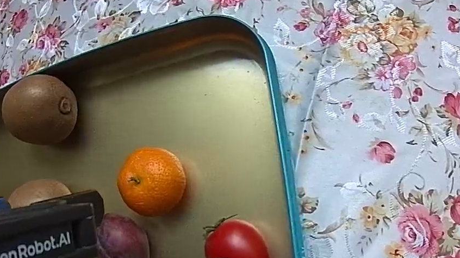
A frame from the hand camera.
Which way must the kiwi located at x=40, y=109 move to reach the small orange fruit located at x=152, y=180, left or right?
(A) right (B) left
(A) right

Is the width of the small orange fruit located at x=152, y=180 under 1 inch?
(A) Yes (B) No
(B) No

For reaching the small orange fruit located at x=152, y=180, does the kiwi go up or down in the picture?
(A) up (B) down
(B) down

